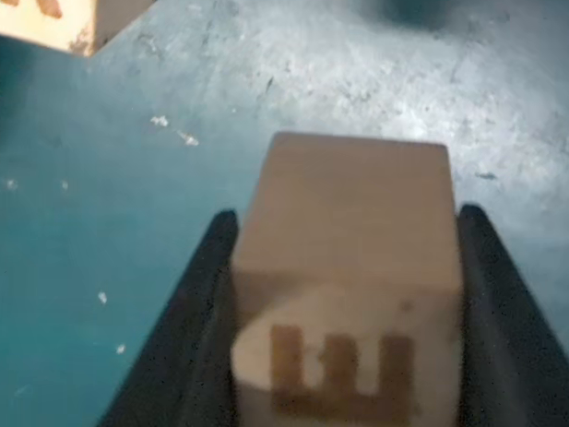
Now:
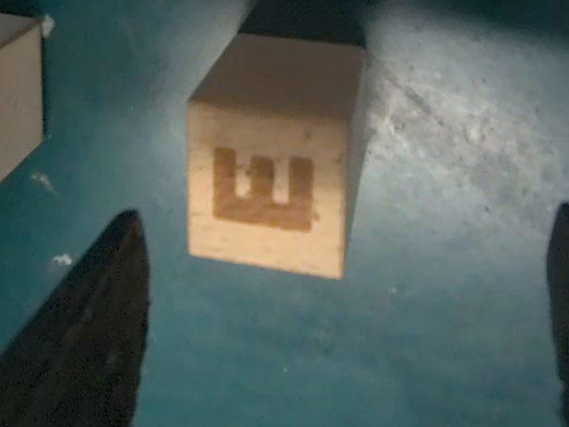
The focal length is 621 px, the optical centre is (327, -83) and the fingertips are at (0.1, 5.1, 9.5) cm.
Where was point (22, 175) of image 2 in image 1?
[130, 37]
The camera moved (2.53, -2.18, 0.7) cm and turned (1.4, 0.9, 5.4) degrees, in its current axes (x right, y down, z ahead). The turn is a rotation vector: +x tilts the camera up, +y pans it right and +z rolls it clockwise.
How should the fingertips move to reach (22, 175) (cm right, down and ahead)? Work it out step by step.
Match in image 1: (130, 37)
Lens distortion: small
Without the rotation = (130, 37) rotated by (-1.4, -0.9, -5.4) degrees = (131, 72)
Parallax in x = 131 − 22 = 109 px
Pixels from centre = 131 − 327 = -196 px
Depth = (focal length × move right − pixels from centre × move ahead) ÷ parallax = (621 × 2.53 − (-196) × 0.7) ÷ 109 = (1571.13 − (-137.2)) ÷ 109 = 1708.33 ÷ 109 = 15.7 cm
Right of the camera ≈ -7.7 cm
Down from the camera ≈ 6.1 cm
From the fingertips = (right, down, depth) − fingertips = (-7.7, 6.1, 15.7) − (0.1, 5.1, 9.5) = (-7.8, 1.0, 6.2) cm
Between the fingers? no
